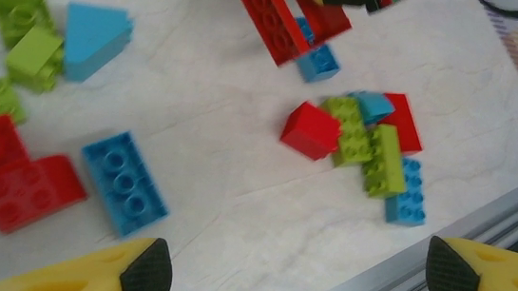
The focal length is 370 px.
Input: Splitting the image with a vertical line between the blue brick at (121, 175) and the lime green brick at (33, 61), is the lime green brick at (33, 61) in the left or right part?
Output: left
Input: Taking error as where the robot ended minus where it should be, in image x increasing rightward: if it should be at the blue brick at (121, 175) but ended at the lime green brick at (33, 61), is the error negative or positive?
Output: negative
Input: Of the two sideways gaps around the lime green lego at (384, 178), is the gap to the left border the larger one?
Output: yes
Input: If the photo were a map with north at the top, would the blue brick at (121, 175) be north of the lime green brick at (33, 61)?
Output: no
